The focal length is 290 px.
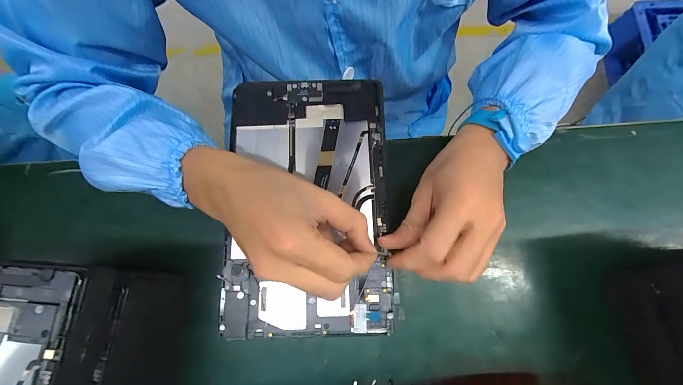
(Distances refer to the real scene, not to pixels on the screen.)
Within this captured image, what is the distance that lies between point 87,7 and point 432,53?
0.35 meters

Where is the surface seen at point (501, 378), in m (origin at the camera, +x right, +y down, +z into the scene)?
(0.160, 0.186, 0.292)

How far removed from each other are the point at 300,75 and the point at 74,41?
0.20 metres

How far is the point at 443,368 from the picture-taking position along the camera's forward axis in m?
0.29

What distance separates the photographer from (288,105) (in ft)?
0.97

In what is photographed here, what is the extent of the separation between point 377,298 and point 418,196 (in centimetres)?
9.5

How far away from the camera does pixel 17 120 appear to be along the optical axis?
1.848ft

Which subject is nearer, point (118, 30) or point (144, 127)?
point (144, 127)

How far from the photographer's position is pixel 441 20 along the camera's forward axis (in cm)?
30.4

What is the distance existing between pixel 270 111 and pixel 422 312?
10.30 inches

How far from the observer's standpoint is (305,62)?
326mm

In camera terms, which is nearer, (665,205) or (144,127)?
(144,127)

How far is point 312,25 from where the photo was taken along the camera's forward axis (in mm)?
281

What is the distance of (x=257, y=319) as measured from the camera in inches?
9.98

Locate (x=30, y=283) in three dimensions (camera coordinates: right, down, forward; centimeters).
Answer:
(-19.8, 5.8, 18.6)

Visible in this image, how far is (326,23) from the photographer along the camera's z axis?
0.28 meters

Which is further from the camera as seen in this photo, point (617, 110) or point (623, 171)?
point (617, 110)

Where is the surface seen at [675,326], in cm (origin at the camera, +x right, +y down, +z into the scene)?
(28.2, 11.3, 24.6)

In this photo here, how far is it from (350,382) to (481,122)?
280 mm

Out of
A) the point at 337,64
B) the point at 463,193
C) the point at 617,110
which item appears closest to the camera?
the point at 463,193

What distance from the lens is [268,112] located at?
0.974 feet

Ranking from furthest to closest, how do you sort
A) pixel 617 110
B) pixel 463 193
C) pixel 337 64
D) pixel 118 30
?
pixel 617 110 → pixel 337 64 → pixel 118 30 → pixel 463 193

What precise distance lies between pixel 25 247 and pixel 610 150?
66.4 centimetres
